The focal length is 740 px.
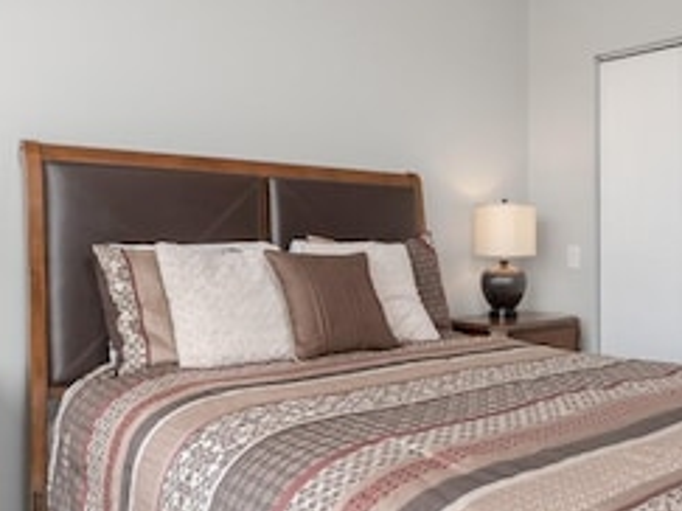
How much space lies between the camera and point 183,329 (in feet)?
8.17

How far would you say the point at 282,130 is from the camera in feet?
11.1

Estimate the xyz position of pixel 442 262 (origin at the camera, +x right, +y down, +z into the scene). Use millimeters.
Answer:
(568, 38, 3942)

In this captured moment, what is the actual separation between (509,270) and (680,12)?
5.03 ft

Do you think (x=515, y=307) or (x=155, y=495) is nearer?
(x=155, y=495)

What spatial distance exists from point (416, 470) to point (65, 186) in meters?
1.94

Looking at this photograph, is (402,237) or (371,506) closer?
(371,506)

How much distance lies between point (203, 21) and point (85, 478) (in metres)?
1.88

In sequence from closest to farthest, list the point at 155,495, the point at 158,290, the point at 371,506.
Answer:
1. the point at 371,506
2. the point at 155,495
3. the point at 158,290

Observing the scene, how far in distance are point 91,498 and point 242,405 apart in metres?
0.58

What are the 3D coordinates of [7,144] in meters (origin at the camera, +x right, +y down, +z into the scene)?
(-1.12, -0.38, 2.82)

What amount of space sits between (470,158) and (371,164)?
25.9 inches

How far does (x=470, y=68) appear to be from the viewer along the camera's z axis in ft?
13.2

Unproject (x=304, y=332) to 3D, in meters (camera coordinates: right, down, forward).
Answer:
(-0.10, 0.26, 2.56)

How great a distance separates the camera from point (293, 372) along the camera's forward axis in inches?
90.8

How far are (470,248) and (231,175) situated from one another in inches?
58.9

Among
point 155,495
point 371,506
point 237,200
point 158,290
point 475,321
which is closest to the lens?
point 371,506

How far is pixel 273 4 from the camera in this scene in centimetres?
337

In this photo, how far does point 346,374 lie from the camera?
2.22 metres

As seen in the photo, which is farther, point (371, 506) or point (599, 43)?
point (599, 43)

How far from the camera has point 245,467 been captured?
4.93 feet

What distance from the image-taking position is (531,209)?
3.78m

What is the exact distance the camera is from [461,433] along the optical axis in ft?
4.88
